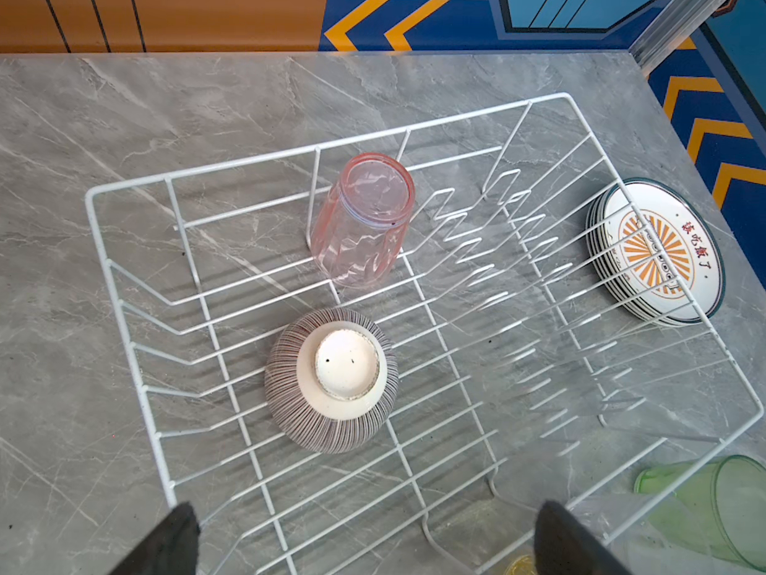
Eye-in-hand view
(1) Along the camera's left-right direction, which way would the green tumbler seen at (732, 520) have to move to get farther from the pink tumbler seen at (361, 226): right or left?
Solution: Right
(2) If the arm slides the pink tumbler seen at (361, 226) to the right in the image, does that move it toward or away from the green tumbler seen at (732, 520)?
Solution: Toward
